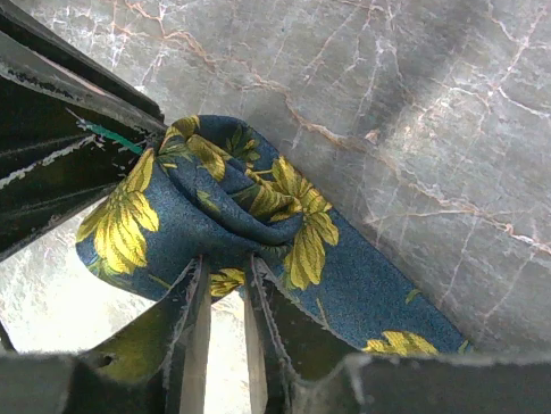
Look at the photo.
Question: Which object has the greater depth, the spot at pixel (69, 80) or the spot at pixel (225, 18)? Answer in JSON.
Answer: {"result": "spot at pixel (225, 18)"}

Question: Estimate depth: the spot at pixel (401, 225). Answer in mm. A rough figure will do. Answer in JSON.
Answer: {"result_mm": 155}

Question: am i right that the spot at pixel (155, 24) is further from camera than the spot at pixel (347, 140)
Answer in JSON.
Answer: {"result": true}

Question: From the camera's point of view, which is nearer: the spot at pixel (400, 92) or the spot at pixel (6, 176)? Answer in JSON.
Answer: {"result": "spot at pixel (6, 176)"}

